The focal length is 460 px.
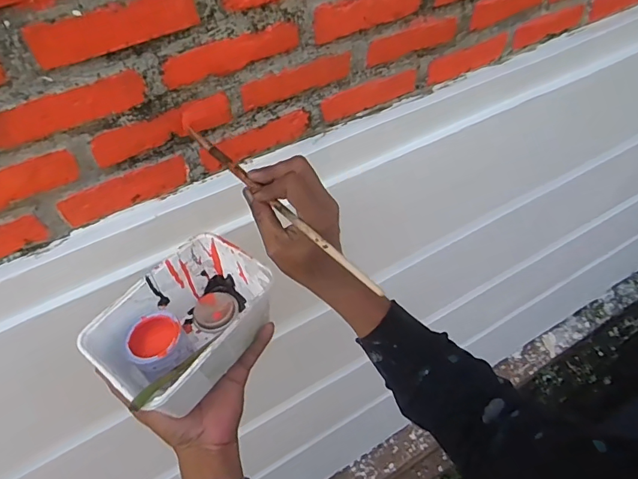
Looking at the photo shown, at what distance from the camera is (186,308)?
0.522m

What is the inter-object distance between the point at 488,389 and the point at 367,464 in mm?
1298

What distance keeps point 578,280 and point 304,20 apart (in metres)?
1.677

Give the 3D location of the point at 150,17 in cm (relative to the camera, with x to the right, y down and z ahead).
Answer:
(-16.3, -21.4, 44.3)

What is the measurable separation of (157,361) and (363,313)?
0.206 m

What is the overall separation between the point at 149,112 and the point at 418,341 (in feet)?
1.244

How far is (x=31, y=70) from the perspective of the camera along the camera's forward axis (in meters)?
0.424

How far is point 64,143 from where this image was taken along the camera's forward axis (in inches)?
18.77

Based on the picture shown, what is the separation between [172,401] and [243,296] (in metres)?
0.139

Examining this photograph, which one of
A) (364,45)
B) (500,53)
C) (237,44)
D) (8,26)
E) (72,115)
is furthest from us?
(500,53)

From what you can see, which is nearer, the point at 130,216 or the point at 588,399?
the point at 130,216

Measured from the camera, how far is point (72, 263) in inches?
28.66

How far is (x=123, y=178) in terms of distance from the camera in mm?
536

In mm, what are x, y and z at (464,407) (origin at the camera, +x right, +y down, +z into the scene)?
(138, 159, 440)

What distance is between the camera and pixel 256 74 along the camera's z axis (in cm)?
54.9

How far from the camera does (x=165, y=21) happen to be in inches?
17.77

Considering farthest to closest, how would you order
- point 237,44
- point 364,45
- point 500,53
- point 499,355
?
point 499,355 → point 500,53 → point 364,45 → point 237,44

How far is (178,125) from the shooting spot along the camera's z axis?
52.6 centimetres

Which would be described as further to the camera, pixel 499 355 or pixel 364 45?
pixel 499 355

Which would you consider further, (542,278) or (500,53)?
(542,278)

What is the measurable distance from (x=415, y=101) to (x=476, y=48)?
12.6cm

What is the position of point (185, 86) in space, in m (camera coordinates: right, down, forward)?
(-0.149, -0.170, 0.511)

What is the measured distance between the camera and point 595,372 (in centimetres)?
185.9
